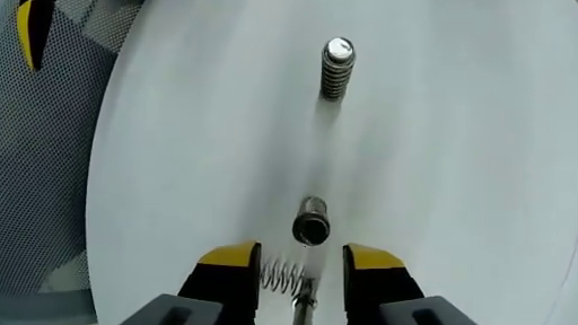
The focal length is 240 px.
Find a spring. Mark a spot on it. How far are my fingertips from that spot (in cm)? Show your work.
Where the fingertips would meet: pixel (304, 251), depth ≈ 12.5 cm
Spring: pixel (339, 53), depth ≈ 9.8 cm
Forward = object depth - fingertip depth = 9.8 - 12.5 = -2.7 cm
Right of the fingertips ≈ 1.4 cm
Down from the fingertips ≈ -10.0 cm
Straight-line distance = sqrt(forward^2 + right^2 + down^2) = sqrt((-2.7)^2 + 1.4^2 + (-10.0)^2) = 10.5 cm
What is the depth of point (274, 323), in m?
0.136
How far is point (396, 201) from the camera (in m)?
0.143
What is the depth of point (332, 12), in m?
0.164
